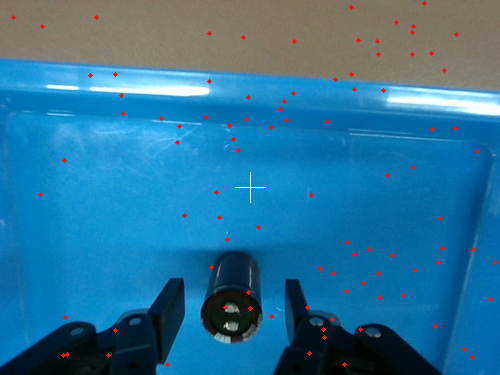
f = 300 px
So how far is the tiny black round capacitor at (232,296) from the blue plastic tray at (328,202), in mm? 81 mm.
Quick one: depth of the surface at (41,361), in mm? 93 mm.
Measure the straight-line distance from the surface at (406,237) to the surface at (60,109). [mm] 216 mm.
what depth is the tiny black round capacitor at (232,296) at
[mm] 142 mm.
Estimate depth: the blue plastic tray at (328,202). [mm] 183 mm.
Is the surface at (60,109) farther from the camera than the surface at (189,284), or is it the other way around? The surface at (189,284).
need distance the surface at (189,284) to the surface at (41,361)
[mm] 104 mm.
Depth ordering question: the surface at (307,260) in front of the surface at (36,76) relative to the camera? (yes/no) No.
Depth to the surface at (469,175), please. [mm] 179 mm.
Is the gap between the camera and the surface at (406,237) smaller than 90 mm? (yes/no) No.
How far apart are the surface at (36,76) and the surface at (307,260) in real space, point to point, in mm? 174 mm.
